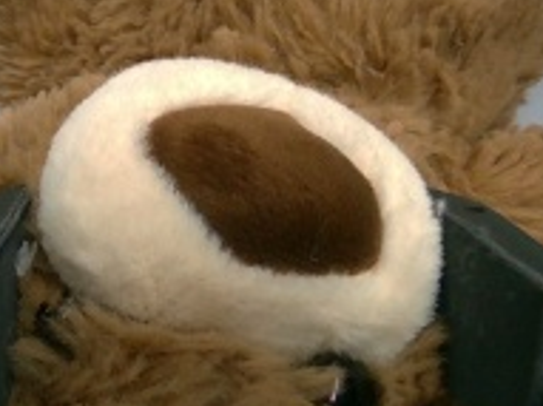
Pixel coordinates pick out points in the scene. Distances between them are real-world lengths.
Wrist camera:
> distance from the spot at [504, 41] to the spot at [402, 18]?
around 1.4 in
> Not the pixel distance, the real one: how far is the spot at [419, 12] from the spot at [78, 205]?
around 3.8 in
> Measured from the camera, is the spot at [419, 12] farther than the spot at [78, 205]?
yes
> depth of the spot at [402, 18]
around 5.6 in
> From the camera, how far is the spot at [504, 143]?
around 5.6 in
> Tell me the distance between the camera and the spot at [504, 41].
around 6.4 in
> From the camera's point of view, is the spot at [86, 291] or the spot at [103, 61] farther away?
the spot at [103, 61]
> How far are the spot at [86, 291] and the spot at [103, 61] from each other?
around 2.9 in
